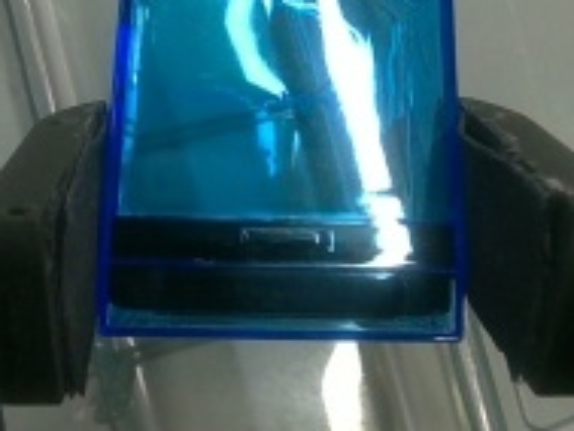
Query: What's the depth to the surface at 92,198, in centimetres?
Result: ~8.5 cm.
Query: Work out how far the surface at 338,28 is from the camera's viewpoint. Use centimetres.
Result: ~8.8 cm.
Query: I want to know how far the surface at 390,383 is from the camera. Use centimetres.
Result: ~16.7 cm.
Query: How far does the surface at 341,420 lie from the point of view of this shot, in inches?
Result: ~6.5 in.
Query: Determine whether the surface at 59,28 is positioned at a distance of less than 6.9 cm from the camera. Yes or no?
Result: No.
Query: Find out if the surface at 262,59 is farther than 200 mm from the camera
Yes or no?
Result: No.
